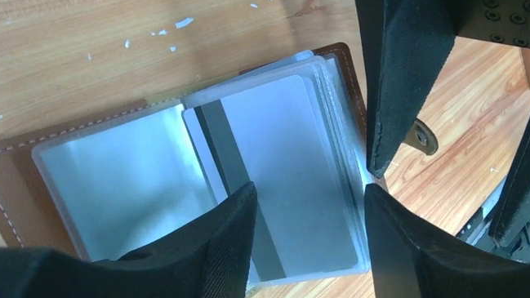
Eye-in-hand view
Which lateral direction decreases the gripper's distance from the card holder at (5, 174)? Format: JSON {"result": "left"}
Lateral alignment with the wallet at (31, 181): which direction should the gripper move? Format: JSON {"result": "left"}
